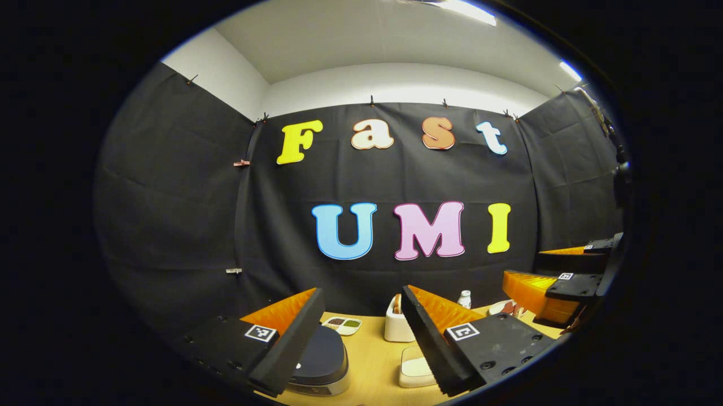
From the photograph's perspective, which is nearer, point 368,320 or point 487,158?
point 368,320

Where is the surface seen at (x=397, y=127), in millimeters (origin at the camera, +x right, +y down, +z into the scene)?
(202, -510, 946)

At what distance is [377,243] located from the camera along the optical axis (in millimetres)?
855

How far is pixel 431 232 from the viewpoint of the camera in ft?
2.680

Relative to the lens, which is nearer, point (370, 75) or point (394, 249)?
point (394, 249)

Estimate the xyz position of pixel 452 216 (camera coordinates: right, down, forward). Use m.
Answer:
(0.444, 0.066, 0.809)

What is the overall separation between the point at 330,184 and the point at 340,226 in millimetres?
255

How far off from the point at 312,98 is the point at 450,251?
153.9 centimetres

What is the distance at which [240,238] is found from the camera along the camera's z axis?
2.940 feet

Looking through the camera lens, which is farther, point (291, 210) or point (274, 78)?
point (274, 78)

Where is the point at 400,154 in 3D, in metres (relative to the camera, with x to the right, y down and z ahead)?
(0.203, -0.311, 0.921)

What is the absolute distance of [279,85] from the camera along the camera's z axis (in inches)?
51.22

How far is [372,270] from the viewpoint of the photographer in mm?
832

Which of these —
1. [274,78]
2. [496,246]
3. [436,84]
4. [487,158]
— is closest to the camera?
[496,246]

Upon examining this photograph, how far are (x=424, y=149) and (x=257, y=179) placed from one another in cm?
102.8

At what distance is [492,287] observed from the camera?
25.32 inches

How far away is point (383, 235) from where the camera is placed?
858 mm

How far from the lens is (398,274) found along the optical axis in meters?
0.811

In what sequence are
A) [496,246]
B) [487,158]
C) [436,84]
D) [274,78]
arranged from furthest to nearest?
[274,78] > [436,84] > [487,158] > [496,246]

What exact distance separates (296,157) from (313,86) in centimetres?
88.0

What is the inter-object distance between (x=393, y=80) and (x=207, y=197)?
5.185 ft

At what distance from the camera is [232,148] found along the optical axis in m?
0.896

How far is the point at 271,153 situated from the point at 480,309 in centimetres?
159.9
